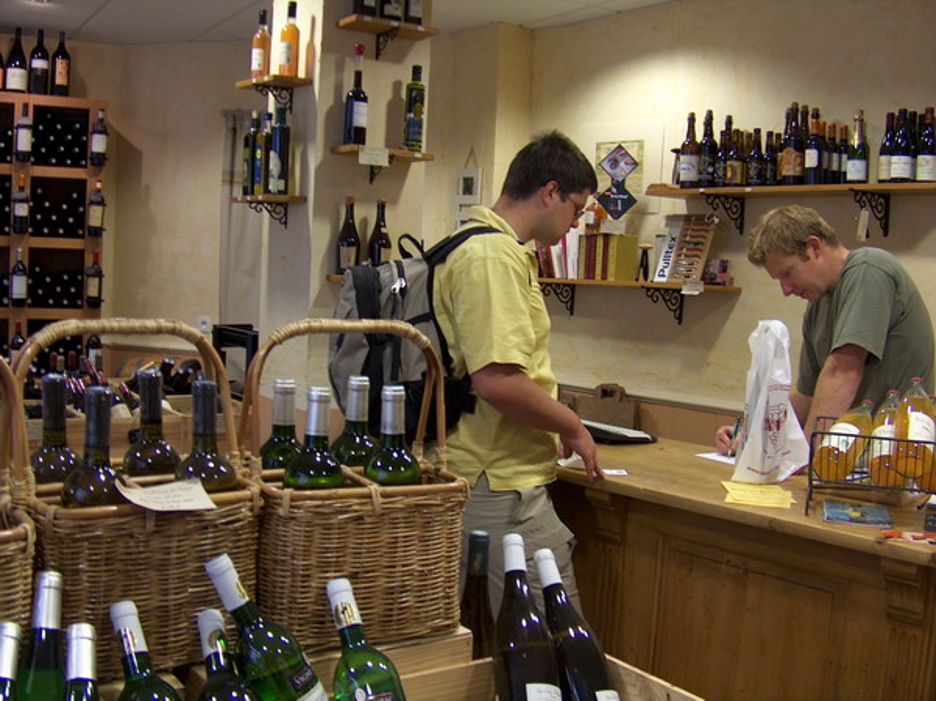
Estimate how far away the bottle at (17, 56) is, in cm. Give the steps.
Opposite edges: (17, 28), (15, 91)
True span ≈ 32.8 cm
Span in the image = √((17 − 15)² + (91 − 28)²) = 63 px
Focal length ≈ 1000 px
Depth = focal length × true span ÷ span in the image = 1000 × 32.8 ÷ 63 = 520.6 cm
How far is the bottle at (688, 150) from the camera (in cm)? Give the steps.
Opposite edges: (691, 112), (688, 187)
True span ≈ 31.1 cm
Span in the image = √((691 − 688)² + (187 − 112)²) = 75 px
Depth = focal length × true span ÷ span in the image = 1000 × 31.1 ÷ 75 = 414.7 cm
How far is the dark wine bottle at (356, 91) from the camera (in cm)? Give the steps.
Opposite edges: (358, 43), (355, 145)
True span ≈ 38.2 cm
Span in the image = √((358 − 355)² + (145 − 43)²) = 102 px
Depth = focal length × true span ÷ span in the image = 1000 × 38.2 ÷ 102 = 374.5 cm
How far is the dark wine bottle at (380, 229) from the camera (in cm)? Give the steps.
Opposite edges: (380, 200), (379, 264)
True span ≈ 24.6 cm
Span in the image = √((380 − 379)² + (264 − 200)²) = 64 px
Depth = focal length × true span ÷ span in the image = 1000 × 24.6 ÷ 64 = 384.4 cm
